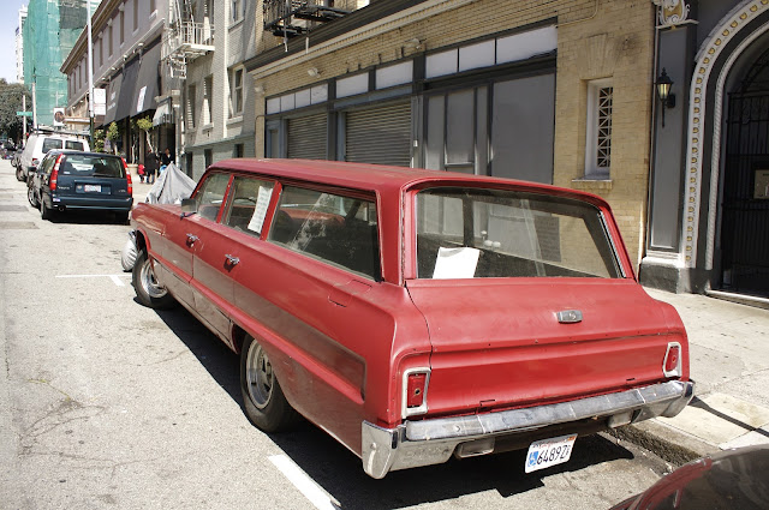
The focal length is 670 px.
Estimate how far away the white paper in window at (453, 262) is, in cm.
356.4
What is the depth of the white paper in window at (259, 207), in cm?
461.3
